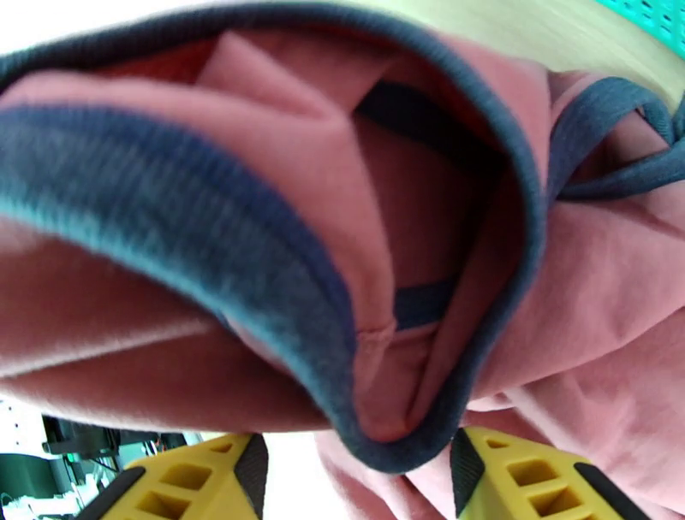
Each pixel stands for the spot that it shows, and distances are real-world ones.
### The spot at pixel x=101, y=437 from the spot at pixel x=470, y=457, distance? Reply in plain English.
As the crow flies, the spot at pixel x=101, y=437 to the spot at pixel x=470, y=457 is 33.5 cm.

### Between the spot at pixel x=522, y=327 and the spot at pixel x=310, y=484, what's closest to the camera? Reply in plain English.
The spot at pixel x=522, y=327 and the spot at pixel x=310, y=484 differ in depth, and the closer of them is the spot at pixel x=522, y=327.

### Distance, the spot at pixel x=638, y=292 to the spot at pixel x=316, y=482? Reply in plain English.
The spot at pixel x=638, y=292 and the spot at pixel x=316, y=482 are 20.5 cm apart.

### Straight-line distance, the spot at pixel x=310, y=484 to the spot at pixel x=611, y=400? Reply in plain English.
The 3D distance between the spot at pixel x=310, y=484 and the spot at pixel x=611, y=400 comes to 18.4 cm.

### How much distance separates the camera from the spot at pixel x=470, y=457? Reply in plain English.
Seen from the camera, the spot at pixel x=470, y=457 lies at a depth of 7.5 cm.

